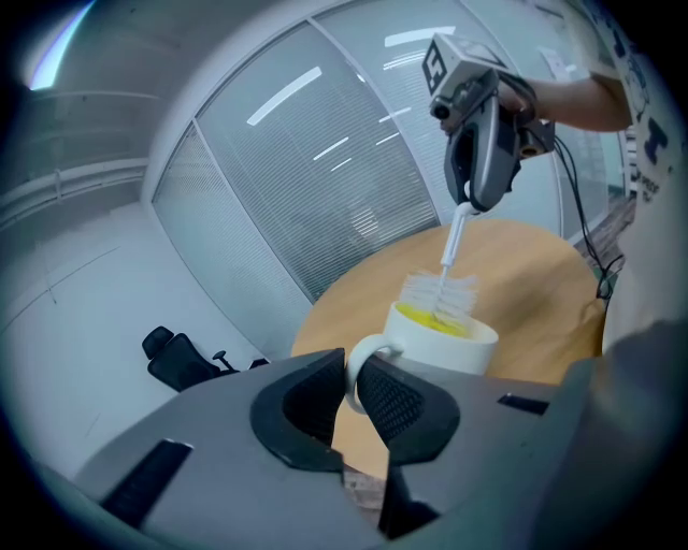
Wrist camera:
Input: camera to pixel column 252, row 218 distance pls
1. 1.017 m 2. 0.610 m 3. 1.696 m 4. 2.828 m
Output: 1. 1.017 m
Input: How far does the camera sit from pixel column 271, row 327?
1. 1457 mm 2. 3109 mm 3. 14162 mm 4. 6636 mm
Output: 1. 1457 mm
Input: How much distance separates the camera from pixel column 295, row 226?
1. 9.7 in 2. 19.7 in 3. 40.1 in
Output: 3. 40.1 in
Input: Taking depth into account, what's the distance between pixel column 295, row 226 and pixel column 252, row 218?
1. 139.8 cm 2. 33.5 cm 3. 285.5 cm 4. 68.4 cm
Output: 2. 33.5 cm
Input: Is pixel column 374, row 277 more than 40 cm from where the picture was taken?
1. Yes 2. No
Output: 1. Yes
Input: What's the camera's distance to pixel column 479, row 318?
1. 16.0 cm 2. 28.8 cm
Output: 2. 28.8 cm
